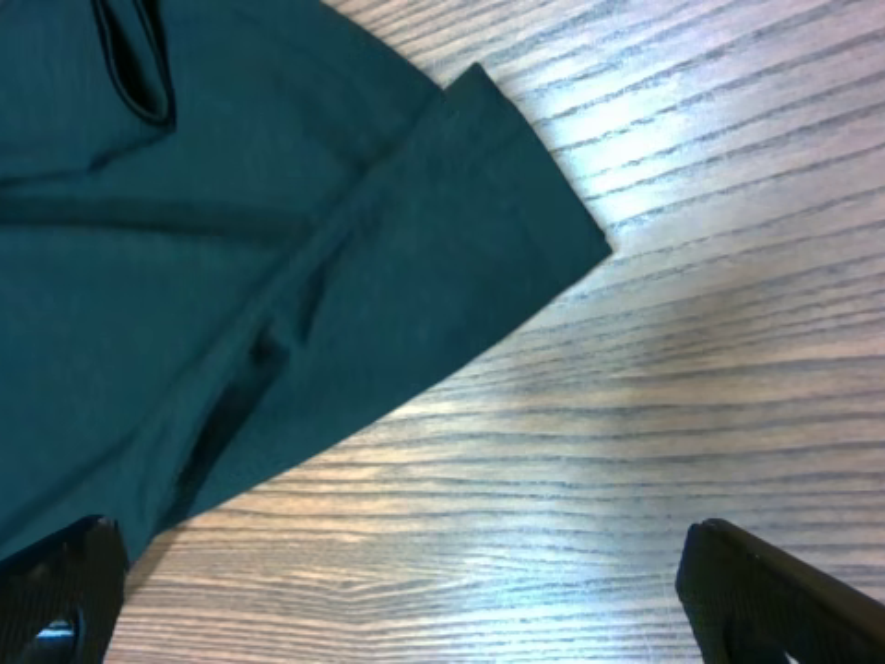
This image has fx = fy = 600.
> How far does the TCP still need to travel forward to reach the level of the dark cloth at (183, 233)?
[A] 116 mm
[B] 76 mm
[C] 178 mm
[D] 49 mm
C
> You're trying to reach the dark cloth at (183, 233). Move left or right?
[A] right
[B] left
B
